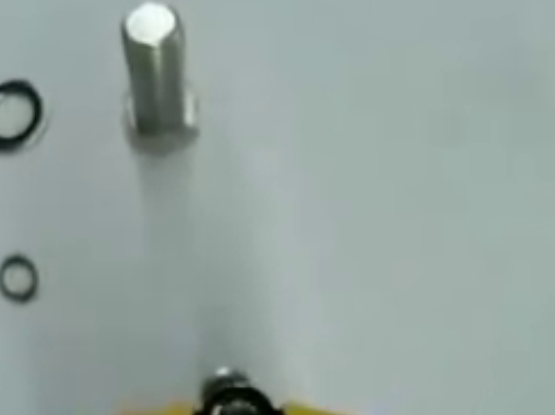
Need depth of the large bolt from the camera.
1: 0.499 metres
2: 0.152 metres
3: 0.276 metres

2

In this image, is the large bolt narrower than 0.04 metres?
1: Yes
2: No

1

